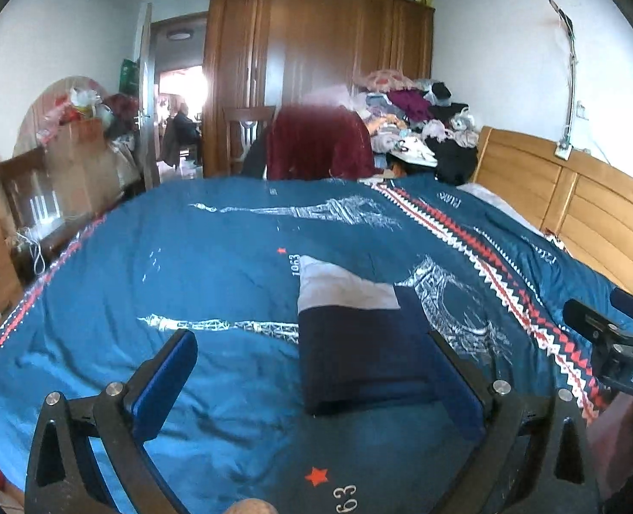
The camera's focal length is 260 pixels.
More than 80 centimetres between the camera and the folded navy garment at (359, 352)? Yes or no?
No

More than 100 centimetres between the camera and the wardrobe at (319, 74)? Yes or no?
Yes

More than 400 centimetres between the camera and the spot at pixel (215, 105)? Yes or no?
No

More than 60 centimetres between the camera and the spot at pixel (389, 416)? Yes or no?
No

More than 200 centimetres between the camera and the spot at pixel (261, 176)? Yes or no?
No

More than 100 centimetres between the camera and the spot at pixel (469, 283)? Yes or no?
No

